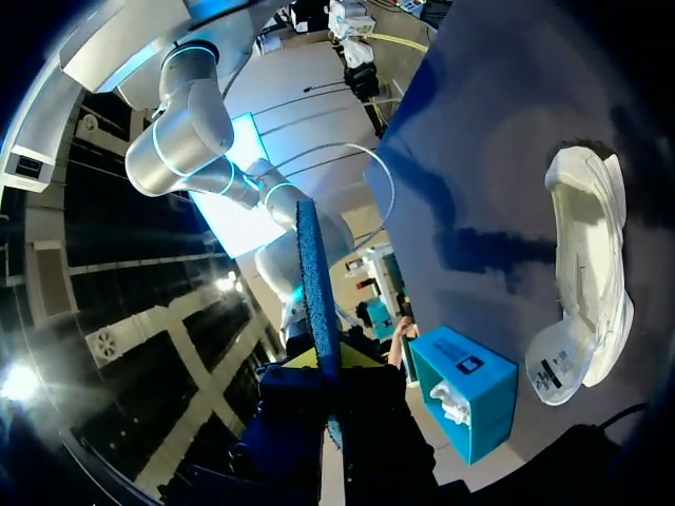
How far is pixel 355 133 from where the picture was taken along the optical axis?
2.032m

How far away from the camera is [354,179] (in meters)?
2.090

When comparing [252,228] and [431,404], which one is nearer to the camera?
[431,404]

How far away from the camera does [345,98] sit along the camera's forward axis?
1936 mm

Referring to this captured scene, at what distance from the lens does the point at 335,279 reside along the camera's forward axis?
2.284 m

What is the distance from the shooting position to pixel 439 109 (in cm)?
32.2

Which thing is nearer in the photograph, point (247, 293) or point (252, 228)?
point (252, 228)

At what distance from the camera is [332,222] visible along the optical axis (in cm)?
39.8

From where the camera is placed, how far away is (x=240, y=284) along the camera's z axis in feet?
21.186

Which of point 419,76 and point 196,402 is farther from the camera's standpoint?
point 196,402

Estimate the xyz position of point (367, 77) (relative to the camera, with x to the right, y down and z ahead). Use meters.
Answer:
(0.306, -1.733, 1.602)

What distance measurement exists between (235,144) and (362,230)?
139.4 centimetres

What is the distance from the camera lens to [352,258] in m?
2.161

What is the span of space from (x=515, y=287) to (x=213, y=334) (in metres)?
5.767

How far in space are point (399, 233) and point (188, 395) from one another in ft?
15.961

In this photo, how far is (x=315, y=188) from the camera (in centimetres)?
205.8

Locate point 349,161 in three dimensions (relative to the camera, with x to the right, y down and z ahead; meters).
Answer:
(0.137, -0.947, 2.044)

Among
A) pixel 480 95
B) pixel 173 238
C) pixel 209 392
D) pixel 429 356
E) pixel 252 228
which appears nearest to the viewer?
pixel 480 95

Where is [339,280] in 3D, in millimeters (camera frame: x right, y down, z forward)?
(36, 232, 2290)

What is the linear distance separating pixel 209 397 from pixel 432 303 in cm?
512.7

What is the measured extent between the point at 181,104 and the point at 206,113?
45 millimetres

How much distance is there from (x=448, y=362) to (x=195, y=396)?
4979mm

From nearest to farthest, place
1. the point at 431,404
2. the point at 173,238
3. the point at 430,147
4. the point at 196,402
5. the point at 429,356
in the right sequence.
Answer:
1. the point at 430,147
2. the point at 429,356
3. the point at 431,404
4. the point at 196,402
5. the point at 173,238
